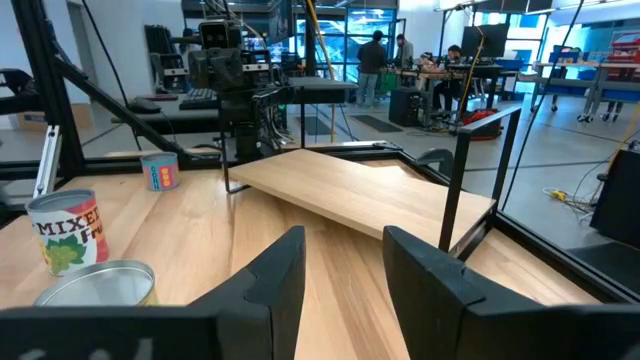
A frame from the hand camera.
Horizontally, the can near (x=63, y=210) is offset from the gripper to the left.
Looking down the gripper's axis, the fingertips are behind the can near (x=63, y=210) by 224mm.
